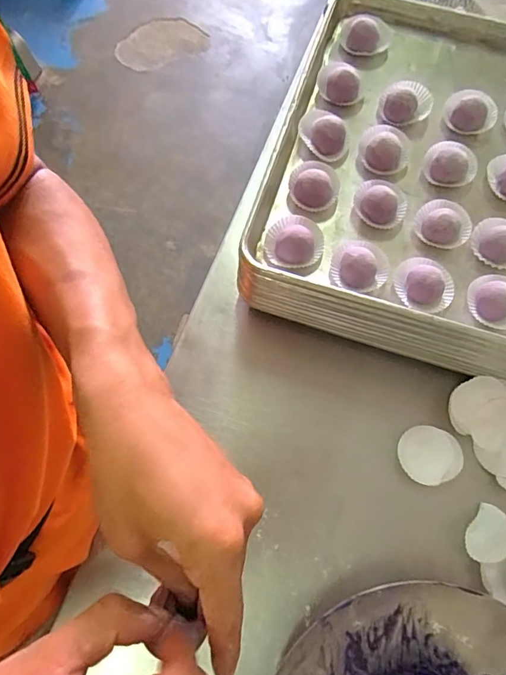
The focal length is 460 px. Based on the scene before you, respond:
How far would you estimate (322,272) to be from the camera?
1.595 feet

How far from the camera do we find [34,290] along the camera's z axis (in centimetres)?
29.9

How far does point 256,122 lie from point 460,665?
5.528 feet

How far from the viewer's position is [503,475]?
494 mm

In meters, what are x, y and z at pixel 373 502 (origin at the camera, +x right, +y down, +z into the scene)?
(0.133, 0.181, 0.498)

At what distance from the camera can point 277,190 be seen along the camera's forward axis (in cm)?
51.9

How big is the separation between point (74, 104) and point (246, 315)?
5.302 ft

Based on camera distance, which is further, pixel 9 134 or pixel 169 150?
pixel 169 150

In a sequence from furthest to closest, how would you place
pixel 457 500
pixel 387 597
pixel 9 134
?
pixel 457 500 > pixel 387 597 > pixel 9 134

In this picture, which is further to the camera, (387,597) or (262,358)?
(262,358)

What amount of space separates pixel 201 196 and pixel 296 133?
1135 millimetres

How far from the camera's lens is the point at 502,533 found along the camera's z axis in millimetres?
473

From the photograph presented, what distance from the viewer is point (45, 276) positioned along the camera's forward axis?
0.29 metres

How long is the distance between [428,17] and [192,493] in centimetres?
63.6

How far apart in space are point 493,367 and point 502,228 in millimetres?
146

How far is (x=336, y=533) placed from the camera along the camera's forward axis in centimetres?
48.8

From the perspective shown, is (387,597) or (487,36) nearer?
(387,597)

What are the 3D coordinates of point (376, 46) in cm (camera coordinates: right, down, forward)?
(14.9, -34.8, 56.2)

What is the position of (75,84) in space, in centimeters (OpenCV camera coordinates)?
(-66.4, -94.9, 179.4)

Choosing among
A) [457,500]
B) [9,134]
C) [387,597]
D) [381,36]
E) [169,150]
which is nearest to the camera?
[9,134]

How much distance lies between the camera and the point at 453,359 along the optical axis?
0.49 meters

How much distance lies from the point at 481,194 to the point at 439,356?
0.19m

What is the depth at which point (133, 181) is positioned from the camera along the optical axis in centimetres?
168.7
